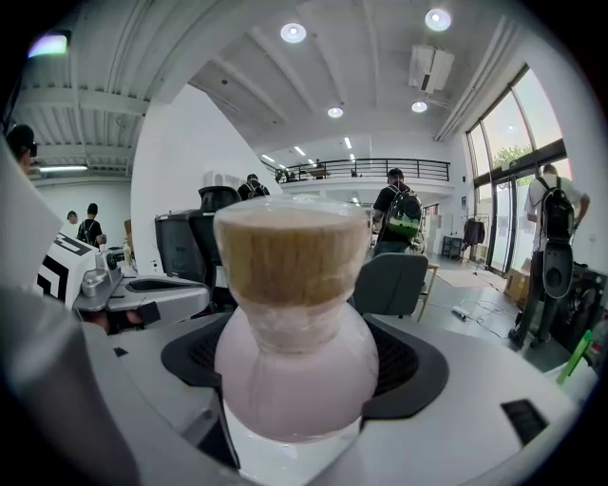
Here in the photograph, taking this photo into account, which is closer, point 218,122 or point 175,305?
point 175,305

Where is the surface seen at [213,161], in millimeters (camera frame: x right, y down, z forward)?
(-1598, -1457, 2139)

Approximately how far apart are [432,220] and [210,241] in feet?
19.778

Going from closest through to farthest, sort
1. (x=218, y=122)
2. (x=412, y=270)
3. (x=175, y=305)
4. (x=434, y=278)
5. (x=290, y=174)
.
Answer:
(x=175, y=305) → (x=412, y=270) → (x=434, y=278) → (x=218, y=122) → (x=290, y=174)

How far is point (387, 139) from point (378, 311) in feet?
18.323

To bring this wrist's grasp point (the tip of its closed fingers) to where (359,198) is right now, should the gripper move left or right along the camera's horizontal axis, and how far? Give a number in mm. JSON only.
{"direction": "right", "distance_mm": 2142}

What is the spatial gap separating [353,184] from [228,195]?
478.0cm

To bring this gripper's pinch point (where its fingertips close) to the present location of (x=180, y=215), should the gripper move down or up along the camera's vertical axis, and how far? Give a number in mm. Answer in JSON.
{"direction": "up", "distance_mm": 271}

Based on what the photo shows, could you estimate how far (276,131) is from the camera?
4691 mm

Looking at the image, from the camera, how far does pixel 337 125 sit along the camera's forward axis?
410.8 centimetres

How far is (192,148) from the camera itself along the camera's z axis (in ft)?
5.758

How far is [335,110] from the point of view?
3.322 m

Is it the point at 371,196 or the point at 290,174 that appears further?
the point at 290,174

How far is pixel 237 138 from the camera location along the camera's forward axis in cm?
246.7

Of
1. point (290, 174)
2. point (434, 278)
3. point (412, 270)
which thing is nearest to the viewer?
point (412, 270)

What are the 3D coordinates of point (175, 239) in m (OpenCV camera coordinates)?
(-1.094, -0.027, 1.001)

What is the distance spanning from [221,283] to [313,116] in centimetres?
583.9

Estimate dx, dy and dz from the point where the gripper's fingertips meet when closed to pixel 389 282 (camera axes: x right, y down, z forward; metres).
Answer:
(0.442, 0.144, 0.529)

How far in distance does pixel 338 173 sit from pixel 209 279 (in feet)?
17.527

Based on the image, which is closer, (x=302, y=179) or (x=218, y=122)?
(x=218, y=122)

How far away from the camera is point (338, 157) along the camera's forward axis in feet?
15.932

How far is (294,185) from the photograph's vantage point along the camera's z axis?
538.8 cm

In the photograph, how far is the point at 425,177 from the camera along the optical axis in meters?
3.664

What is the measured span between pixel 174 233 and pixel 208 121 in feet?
7.747

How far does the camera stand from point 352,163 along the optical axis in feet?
15.352

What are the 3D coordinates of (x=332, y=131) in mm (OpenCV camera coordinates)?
(1048, -3933, 4271)

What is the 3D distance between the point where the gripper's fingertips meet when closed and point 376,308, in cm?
80.1
